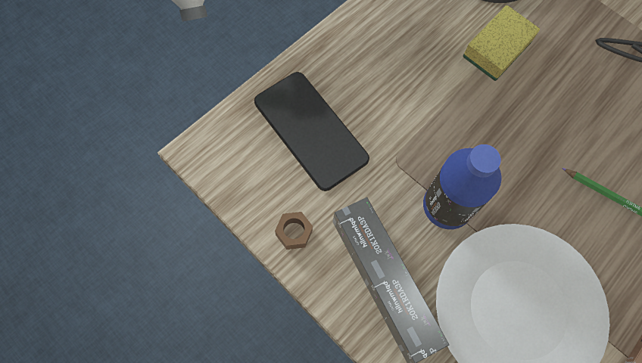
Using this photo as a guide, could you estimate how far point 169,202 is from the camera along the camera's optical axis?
1557mm

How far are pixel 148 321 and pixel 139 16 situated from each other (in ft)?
3.037

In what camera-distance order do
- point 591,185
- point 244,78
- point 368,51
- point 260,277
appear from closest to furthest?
point 591,185 < point 368,51 < point 260,277 < point 244,78

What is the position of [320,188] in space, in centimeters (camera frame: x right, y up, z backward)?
(0.0, -0.9, -69.6)

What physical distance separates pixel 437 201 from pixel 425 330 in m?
0.141

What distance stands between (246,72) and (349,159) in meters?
1.070

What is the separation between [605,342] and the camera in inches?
24.92

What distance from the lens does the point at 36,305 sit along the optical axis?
4.764ft

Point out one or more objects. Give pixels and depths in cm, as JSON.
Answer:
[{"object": "plate", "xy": [521, 299], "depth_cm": 65.7}, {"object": "nut", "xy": [294, 219], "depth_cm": 67.3}]

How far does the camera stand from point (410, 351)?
1.970 ft

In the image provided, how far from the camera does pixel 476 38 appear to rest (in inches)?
29.30

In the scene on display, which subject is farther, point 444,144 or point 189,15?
point 444,144

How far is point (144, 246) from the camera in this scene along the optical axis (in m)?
1.514

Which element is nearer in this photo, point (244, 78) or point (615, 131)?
point (615, 131)

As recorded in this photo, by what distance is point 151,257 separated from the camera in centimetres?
150.4

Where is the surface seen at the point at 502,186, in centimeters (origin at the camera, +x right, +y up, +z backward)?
(22.4, -0.6, -70.9)

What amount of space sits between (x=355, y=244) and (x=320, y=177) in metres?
0.105

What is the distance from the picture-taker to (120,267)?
1.492 m
